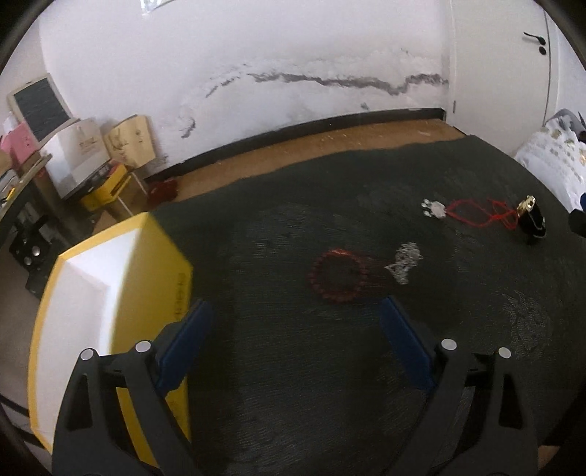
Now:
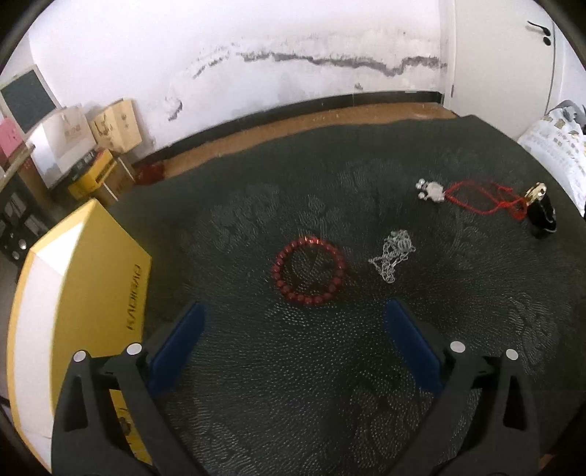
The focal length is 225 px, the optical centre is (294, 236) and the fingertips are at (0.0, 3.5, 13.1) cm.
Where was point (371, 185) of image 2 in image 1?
[385, 204]
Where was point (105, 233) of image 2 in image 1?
[156, 241]
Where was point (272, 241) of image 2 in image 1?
[305, 252]
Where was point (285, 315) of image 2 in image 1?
[320, 312]
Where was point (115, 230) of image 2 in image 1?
[163, 239]
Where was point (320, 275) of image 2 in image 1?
[347, 279]
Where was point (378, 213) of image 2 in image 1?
[391, 228]
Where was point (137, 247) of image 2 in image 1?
[181, 257]
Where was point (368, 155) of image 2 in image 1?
[380, 178]
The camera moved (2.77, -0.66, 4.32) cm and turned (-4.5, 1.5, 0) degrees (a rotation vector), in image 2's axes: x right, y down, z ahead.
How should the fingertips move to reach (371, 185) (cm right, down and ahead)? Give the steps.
In image 1: (385, 204)
Lens distortion: small
With the camera's turn undone = (385, 204) rotated by (4.5, -1.5, 0) degrees = (379, 186)
Parallax in x = 379 - 371 = 8 px, too small to triangulate
Depth: about 25.0 cm
Right of the camera: about 9.1 cm
Down from the camera: about -6.0 cm
Offset = (right, down, depth) - fingertips = (9.1, -6.0, 25.0) - (0.0, 3.5, 13.1) = (9.1, -9.5, 11.9) cm
Between the fingers? no
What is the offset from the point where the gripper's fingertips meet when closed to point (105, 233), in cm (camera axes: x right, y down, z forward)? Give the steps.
In image 1: (156, 241)
Lens distortion: too large to triangulate
Depth: about 16.5 cm
Right of the camera: about -18.7 cm
Down from the camera: about -0.3 cm
Offset = (right, down, depth) - fingertips = (-18.7, -0.3, 16.5) - (0.0, 3.5, 13.1) = (-18.7, -3.8, 3.4) cm
Between the fingers? no
